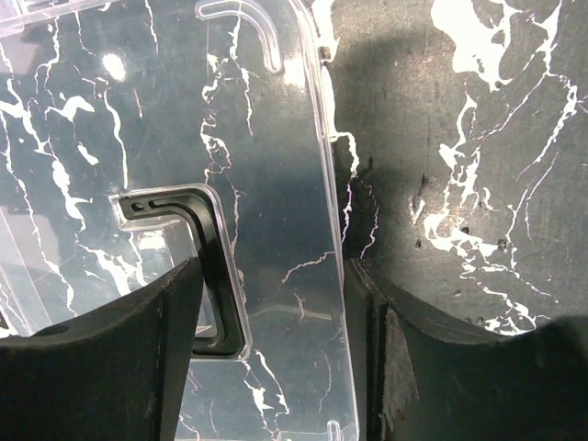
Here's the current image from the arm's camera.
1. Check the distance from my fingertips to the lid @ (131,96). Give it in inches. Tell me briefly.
Straight-line range from the fingertips to the lid @ (131,96): 3.6 inches.
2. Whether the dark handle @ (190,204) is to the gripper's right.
nope
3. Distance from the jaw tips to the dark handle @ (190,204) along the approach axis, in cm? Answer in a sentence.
Looking down the gripper's axis, the fingertips are behind the dark handle @ (190,204) by 2.7 centimeters.
